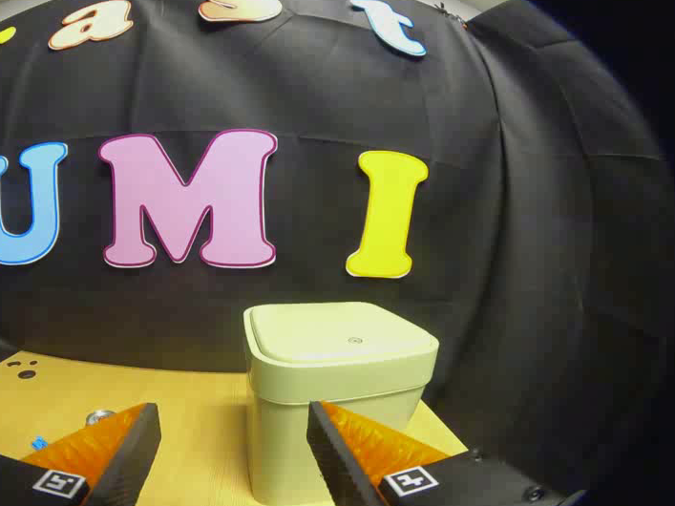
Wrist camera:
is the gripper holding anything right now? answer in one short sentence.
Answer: no, there's nothing held between its fingers.
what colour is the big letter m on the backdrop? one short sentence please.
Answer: the big letter m is pinkish purple.
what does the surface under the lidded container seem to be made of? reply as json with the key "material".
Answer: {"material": "wood"}
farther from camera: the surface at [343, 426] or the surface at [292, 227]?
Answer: The surface at [292, 227].
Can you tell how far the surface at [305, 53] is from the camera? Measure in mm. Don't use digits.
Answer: Five hundred thirty-six millimetres.
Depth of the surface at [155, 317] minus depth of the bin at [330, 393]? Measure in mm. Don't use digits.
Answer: Three hundred twenty-two millimetres.
